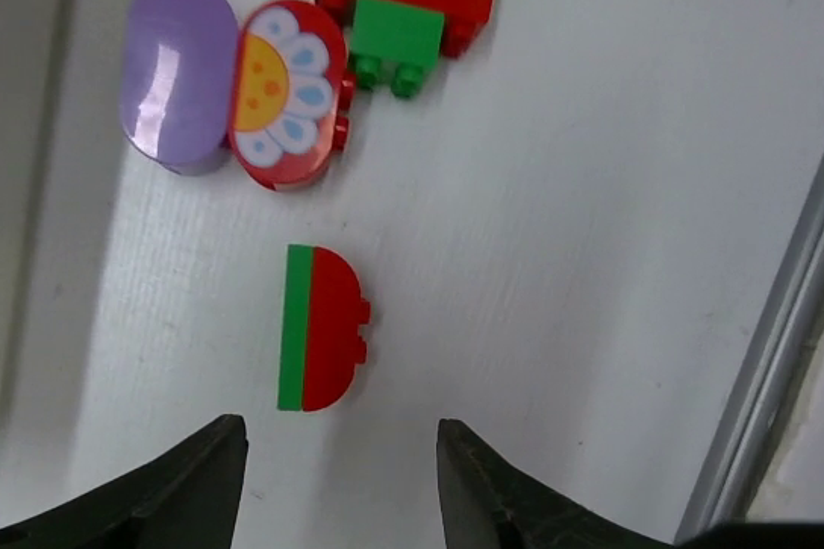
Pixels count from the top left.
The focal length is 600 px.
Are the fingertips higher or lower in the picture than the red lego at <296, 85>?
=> Lower
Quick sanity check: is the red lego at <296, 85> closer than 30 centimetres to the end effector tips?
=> Yes
